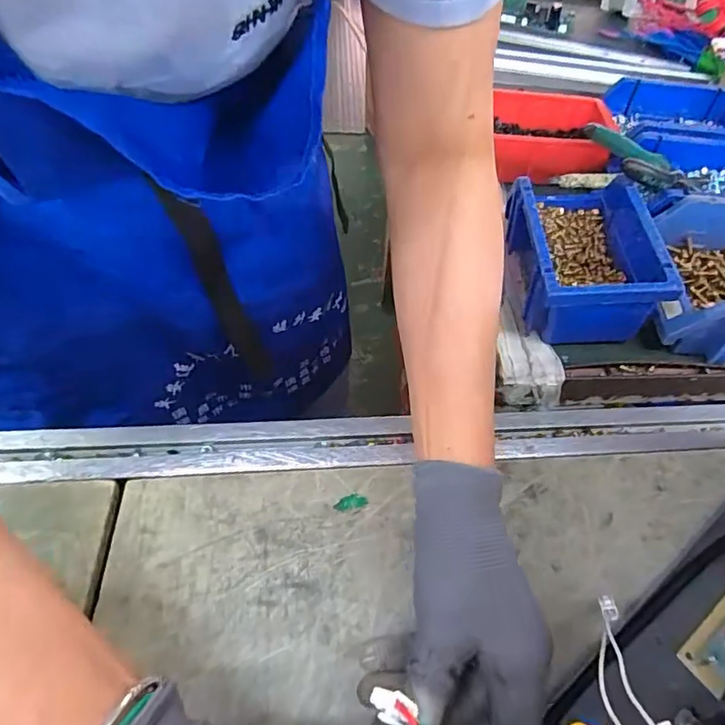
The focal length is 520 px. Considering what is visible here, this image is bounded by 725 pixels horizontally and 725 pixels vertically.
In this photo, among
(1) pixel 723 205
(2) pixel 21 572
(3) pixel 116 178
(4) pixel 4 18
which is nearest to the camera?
(4) pixel 4 18

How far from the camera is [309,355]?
626 millimetres

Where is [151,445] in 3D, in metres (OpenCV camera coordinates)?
(-0.153, 0.062, 0.408)

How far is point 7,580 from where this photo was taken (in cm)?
23.9

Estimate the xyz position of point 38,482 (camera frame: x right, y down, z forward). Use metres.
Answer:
(-0.216, 0.081, 0.383)

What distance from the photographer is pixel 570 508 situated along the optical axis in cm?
36.3

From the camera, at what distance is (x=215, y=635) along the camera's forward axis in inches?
12.78

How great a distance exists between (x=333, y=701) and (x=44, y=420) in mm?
372

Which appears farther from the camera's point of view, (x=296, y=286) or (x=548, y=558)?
(x=296, y=286)

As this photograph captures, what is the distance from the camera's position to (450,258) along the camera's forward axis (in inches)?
11.99

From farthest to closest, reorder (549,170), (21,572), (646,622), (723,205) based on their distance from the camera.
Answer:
(549,170)
(723,205)
(646,622)
(21,572)

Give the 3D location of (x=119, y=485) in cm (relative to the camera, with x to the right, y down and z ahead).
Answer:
(-16.4, 8.5, 38.2)

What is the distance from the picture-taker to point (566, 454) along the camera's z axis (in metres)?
0.389

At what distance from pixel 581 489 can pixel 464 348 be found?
165 millimetres

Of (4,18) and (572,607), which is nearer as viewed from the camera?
(4,18)

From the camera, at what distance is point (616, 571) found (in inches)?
13.07

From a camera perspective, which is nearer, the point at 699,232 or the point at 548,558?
the point at 548,558

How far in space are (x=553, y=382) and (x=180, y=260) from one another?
0.305m

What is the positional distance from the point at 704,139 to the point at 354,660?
562 millimetres

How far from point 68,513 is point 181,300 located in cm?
17.6

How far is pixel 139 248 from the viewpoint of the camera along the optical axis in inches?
15.89

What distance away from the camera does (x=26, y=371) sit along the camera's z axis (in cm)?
46.0

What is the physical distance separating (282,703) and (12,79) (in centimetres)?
31.8
